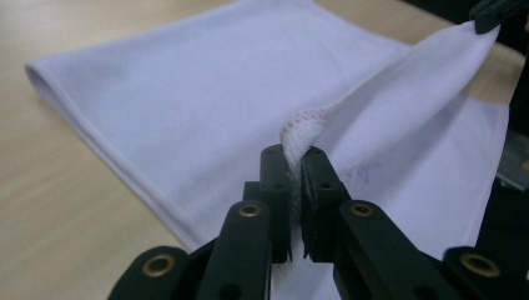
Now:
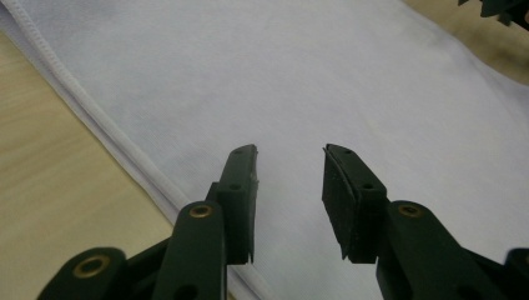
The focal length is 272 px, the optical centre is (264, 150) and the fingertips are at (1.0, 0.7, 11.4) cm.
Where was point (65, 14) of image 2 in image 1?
[86, 78]
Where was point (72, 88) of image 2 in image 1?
[93, 133]
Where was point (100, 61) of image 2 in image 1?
[112, 110]
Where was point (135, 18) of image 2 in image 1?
[138, 74]
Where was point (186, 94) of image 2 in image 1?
[177, 129]
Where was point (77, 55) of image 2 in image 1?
[95, 108]
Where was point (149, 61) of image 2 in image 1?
[148, 106]
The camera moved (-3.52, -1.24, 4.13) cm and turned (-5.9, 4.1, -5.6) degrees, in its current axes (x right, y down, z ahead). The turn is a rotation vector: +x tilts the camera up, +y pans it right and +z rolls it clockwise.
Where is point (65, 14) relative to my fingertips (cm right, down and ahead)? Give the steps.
Match in image 1: (86, 78)
Lens distortion: small
With the camera's turn undone = (86, 78) rotated by (5.9, -4.1, 5.6) degrees = (59, 23)
Disparity in y = 23 - 14 = 9 px, too small to triangulate
Depth by eye ≈ 19.4 cm
Right of the camera ≈ -14.4 cm
Down from the camera ≈ -9.8 cm
Offset = (right, down, depth) - fingertips = (-14.4, -9.8, 19.4) - (1.0, 0.7, 11.4) = (-15.4, -10.5, 8.0) cm
Between the fingers? no
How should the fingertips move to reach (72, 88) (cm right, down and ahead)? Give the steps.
Match in image 1: (93, 133)
Lens distortion: small
With the camera's turn undone = (93, 133) rotated by (5.9, -4.1, 5.6) degrees = (66, 84)
Disparity in x = 66 - 72 = -6 px, too small to triangulate
Depth by eye ≈ 16.3 cm
Right of the camera = (x - centre x) × depth / focal length = (72 - 264) × 16.3 / 272 = -11.5 cm
Down from the camera = (y - centre y) × depth / focal length = (88 - 150) × 16.3 / 272 = -3.7 cm
Offset = (right, down, depth) - fingertips = (-11.5, -3.7, 16.3) - (1.0, 0.7, 11.4) = (-12.5, -4.4, 4.9) cm
Between the fingers? no
